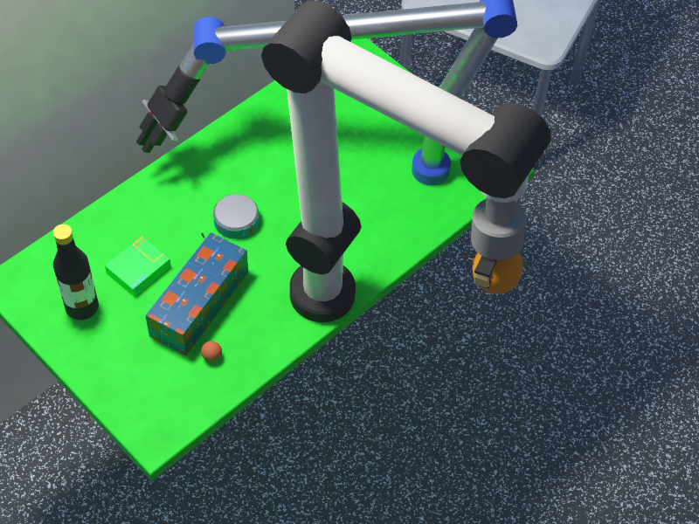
The photo places the ball at [211, 351] at a depth of two hundred thirty centimetres.
The 3D distance between the bottle at [73, 276] and the can at [236, 216] comes to thirty-five centimetres.
By my estimate, the bottle at [73, 276] is two hundred twenty-five centimetres from the camera.
The actual distance between the spot at [294, 220] and the box at [138, 266] is close to thirty-one centimetres.
The camera depth at the can at [236, 216] is two hundred forty-six centimetres.
The estimated depth of the spot at [297, 243] from the camera is two hundred twenty-one centimetres.
